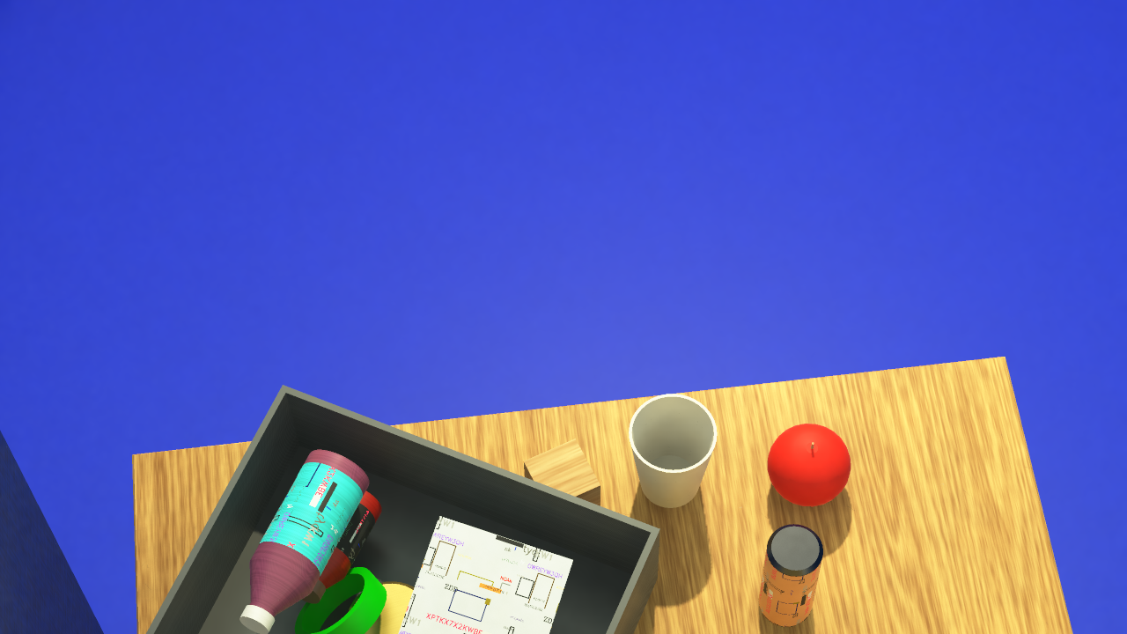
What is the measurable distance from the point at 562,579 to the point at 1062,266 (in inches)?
59.30

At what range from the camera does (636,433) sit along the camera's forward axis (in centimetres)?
224.7

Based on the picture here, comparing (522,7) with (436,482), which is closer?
(436,482)

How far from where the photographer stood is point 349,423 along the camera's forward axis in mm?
2237

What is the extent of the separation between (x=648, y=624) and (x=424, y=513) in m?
0.253

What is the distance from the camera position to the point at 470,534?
215.5cm

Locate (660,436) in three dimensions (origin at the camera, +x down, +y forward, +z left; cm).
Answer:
(12.0, 229.5, -9.8)

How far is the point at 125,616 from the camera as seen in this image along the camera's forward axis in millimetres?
3157

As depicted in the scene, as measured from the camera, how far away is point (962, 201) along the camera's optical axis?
347.3cm

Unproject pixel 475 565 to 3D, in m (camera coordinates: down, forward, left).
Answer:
(0.234, 2.147, 0.083)

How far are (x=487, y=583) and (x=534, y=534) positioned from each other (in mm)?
147

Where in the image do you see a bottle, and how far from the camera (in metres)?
[302, 535], 2.127 metres

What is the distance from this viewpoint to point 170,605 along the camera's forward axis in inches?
83.89

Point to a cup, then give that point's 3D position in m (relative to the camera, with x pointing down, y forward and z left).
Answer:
(672, 446), at (0.132, 2.313, -0.110)

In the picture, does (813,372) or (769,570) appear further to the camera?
(813,372)

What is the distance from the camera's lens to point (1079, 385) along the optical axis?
3.314 meters

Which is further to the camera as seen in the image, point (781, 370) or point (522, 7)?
point (522, 7)

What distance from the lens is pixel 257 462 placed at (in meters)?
2.229

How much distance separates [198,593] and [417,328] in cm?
121.4
